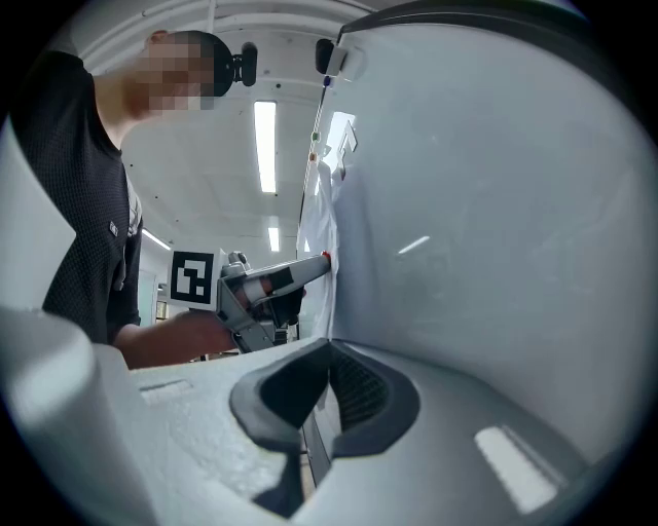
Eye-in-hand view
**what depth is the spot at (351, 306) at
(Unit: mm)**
149 mm

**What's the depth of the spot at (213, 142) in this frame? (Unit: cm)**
167 cm

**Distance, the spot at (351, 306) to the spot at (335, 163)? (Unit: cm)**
18 cm

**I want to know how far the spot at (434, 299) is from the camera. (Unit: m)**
0.06 m

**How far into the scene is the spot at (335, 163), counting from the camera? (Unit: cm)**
19 cm

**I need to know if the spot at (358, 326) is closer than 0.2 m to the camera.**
yes

